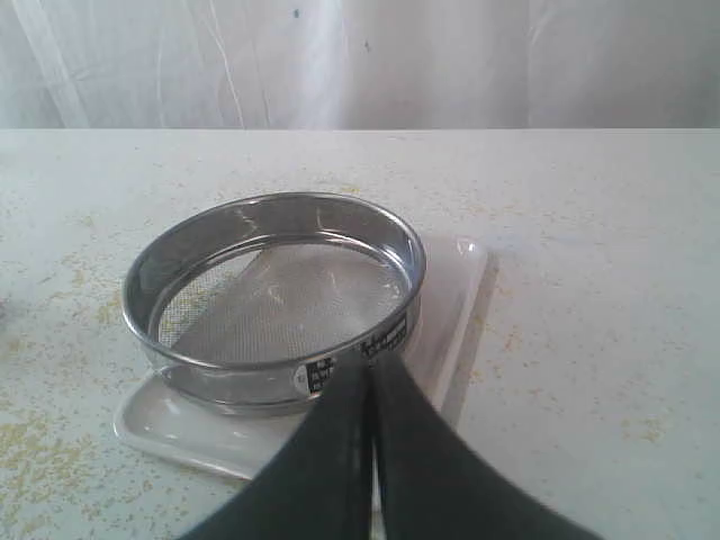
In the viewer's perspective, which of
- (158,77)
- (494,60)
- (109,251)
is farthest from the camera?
(158,77)

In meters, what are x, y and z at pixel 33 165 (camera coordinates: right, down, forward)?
(-0.451, -0.113, 0.777)

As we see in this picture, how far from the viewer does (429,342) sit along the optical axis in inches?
15.03

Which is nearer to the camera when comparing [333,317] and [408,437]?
[408,437]

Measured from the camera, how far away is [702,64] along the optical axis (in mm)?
669

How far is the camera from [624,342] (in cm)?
36.3

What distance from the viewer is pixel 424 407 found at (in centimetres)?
9.0

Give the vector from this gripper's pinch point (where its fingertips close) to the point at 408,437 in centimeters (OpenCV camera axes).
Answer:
(0.6, -0.6, -3.9)

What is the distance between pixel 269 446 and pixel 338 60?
0.600 meters

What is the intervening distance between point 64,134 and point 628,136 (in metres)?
0.816

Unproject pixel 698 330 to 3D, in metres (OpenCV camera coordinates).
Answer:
(0.221, 0.054, 0.364)

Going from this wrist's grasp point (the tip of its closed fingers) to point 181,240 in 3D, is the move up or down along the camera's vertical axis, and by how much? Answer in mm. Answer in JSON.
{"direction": "up", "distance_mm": 40}

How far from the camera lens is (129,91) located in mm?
931

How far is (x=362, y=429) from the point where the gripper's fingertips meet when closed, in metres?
0.030

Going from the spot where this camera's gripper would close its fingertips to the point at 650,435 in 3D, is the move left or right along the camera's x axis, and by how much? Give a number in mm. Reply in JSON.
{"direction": "right", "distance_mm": 155}

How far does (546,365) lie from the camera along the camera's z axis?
353 mm

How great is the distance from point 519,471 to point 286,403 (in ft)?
0.437

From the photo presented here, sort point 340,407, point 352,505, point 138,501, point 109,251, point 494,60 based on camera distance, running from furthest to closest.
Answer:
point 494,60
point 109,251
point 138,501
point 340,407
point 352,505

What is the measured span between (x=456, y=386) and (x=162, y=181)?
47.6cm

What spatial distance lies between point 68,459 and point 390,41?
619mm

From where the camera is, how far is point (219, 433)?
330mm

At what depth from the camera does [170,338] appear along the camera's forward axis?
0.412m

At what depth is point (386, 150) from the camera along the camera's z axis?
2.250 ft

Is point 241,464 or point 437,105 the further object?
point 437,105

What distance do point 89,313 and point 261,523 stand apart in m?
0.443

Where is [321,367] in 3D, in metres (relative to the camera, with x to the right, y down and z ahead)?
(-0.021, 0.067, 0.309)
